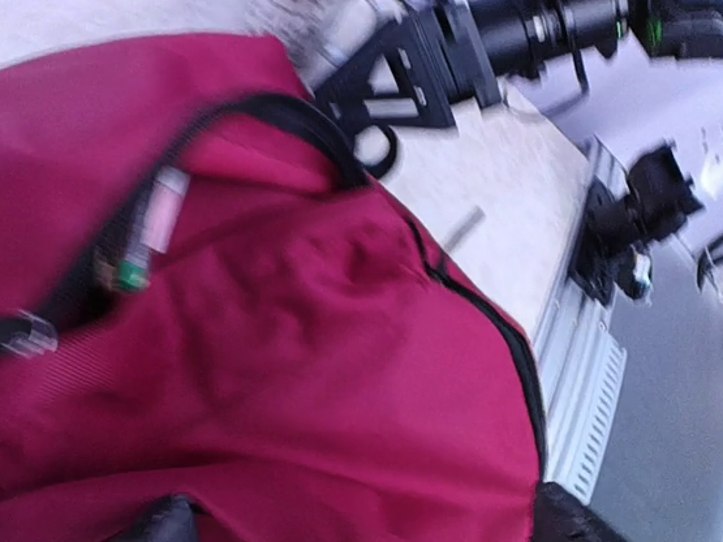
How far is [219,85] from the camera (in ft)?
0.695

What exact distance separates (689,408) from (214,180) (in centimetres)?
61.6

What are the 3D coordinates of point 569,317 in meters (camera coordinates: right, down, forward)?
(0.212, 0.046, 0.435)

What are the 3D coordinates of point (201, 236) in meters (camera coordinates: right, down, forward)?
(-0.072, -0.016, 0.199)

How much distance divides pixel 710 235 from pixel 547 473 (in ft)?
1.856

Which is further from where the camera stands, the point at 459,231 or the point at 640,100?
the point at 640,100

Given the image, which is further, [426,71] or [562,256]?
[562,256]

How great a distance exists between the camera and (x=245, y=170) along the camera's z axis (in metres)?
0.211

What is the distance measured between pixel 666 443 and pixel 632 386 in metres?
0.095

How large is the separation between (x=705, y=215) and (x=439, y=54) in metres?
0.651

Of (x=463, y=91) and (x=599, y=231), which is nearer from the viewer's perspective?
(x=463, y=91)

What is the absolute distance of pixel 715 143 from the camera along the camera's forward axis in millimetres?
339

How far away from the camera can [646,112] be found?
577 millimetres

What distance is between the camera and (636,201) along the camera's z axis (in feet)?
1.445

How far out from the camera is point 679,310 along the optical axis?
0.560 meters

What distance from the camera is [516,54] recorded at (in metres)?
0.234

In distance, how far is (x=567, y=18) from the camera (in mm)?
221

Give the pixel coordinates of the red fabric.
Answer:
(332,365)
